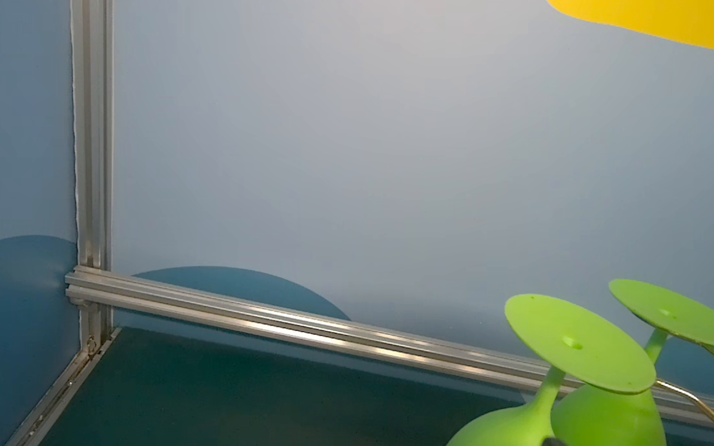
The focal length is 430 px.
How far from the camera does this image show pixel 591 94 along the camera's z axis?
0.521 m

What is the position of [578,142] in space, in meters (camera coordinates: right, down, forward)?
(0.257, -0.088, 0.542)

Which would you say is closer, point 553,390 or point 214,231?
point 553,390

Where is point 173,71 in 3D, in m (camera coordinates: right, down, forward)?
(-0.220, -0.167, 0.494)

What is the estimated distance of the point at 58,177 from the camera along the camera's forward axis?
476mm

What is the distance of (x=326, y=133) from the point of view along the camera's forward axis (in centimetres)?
52.8

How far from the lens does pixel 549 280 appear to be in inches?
24.12

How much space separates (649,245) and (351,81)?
425 mm

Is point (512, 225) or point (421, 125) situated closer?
point (421, 125)

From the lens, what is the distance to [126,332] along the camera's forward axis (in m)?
0.560

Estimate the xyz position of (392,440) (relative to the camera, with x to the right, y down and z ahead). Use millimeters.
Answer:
(40, 241, 530)

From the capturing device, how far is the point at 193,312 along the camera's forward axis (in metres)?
0.555

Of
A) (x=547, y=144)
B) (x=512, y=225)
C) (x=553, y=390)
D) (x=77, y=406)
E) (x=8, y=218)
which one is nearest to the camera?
(x=553, y=390)

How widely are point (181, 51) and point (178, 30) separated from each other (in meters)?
0.022

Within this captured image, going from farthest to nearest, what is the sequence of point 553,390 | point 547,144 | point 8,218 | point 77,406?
point 547,144
point 77,406
point 8,218
point 553,390

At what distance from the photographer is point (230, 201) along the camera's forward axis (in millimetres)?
557

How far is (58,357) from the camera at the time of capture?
0.532m

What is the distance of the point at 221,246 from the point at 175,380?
6.55 inches

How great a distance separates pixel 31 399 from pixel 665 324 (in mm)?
623

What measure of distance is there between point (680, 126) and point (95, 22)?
0.671 m

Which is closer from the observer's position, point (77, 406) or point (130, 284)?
point (77, 406)

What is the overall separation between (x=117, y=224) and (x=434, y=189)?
0.425 meters

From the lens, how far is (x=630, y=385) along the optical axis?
0.219 meters
